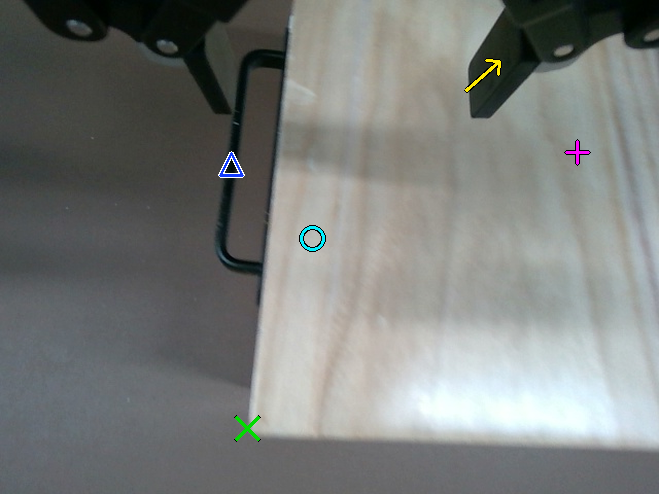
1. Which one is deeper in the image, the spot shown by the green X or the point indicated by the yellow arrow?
I'd go with the spot shown by the green X.
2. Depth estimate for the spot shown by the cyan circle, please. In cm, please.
Roughly 21.1 cm from the viewpoint.
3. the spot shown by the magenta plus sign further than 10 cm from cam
yep
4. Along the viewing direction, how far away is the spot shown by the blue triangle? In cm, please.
Estimated at 26.7 cm.
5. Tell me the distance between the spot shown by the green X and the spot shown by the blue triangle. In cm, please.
Estimated: 25.1 cm.
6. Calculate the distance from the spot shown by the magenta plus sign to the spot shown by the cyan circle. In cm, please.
Somewhere around 17.8 cm.
